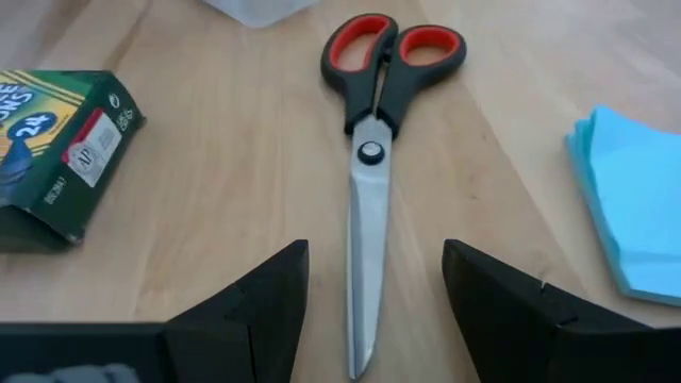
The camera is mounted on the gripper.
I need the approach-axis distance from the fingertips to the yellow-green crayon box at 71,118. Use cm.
3.0
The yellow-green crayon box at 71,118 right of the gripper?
No
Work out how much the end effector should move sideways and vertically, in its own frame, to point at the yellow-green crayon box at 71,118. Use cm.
10.9 left, then 3.8 up
